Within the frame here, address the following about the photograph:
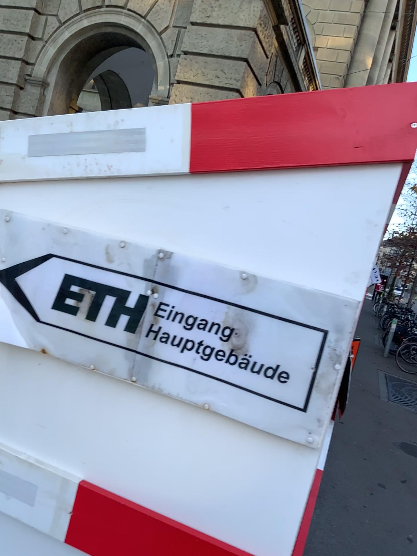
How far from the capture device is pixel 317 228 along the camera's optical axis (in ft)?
3.02

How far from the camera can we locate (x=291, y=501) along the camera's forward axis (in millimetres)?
928

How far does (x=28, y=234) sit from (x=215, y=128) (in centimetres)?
50

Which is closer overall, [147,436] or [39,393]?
[147,436]

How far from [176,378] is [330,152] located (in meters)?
0.55

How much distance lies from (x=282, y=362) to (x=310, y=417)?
12cm

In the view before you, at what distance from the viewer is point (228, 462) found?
97cm

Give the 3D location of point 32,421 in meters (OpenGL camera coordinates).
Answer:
(-0.42, -0.36, -1.11)

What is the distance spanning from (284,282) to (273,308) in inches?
2.2

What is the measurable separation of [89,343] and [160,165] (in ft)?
1.38

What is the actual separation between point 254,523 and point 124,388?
0.39 metres

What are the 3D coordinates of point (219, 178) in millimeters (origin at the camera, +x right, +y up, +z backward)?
(25, 201, -986)

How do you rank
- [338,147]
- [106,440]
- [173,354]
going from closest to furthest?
[338,147], [173,354], [106,440]

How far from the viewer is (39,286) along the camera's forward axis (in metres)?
1.06

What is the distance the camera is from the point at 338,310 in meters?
0.87

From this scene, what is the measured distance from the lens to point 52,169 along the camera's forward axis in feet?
3.50

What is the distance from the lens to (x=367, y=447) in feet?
15.5

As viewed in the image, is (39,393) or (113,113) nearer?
(113,113)

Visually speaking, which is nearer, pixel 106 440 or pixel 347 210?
pixel 347 210

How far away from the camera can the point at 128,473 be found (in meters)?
1.03

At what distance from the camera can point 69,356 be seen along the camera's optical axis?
1.04 meters

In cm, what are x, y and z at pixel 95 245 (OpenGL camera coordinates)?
(-24, 6, -100)

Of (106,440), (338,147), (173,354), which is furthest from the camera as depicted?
(106,440)
